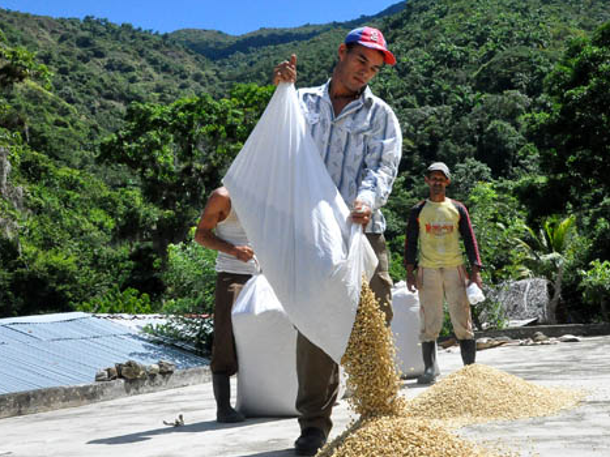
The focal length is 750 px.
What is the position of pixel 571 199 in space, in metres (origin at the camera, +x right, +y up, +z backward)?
(6.92, 0.77, -19.21)

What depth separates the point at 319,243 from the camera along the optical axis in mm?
3153

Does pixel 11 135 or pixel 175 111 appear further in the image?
pixel 175 111

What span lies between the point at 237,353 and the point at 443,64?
187 feet

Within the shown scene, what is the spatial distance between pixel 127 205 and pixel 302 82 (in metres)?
28.5

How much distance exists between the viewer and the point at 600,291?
14423mm

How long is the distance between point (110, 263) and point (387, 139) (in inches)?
1169

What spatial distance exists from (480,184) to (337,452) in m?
13.2

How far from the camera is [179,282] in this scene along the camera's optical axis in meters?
11.6

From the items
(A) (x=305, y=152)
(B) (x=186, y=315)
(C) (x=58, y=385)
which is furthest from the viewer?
(B) (x=186, y=315)

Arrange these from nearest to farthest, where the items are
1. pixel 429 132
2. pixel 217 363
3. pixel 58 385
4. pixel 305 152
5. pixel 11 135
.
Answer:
pixel 305 152 < pixel 217 363 < pixel 58 385 < pixel 11 135 < pixel 429 132

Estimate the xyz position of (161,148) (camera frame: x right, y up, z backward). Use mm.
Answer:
(-5149, 2887, -27644)

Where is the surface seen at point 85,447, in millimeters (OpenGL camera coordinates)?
(-1176, -1177, -4129)

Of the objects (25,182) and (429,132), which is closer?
(25,182)

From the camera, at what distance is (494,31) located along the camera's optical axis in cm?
6155

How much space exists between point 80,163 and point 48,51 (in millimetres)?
35957

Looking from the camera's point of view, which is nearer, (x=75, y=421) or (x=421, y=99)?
(x=75, y=421)

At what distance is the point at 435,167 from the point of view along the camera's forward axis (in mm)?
6243

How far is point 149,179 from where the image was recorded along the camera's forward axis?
27.9 metres

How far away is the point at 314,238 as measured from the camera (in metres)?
3.16

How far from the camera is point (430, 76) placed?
5744 cm

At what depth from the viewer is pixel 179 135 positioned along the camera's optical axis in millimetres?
27845

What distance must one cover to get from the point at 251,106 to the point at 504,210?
1046 centimetres
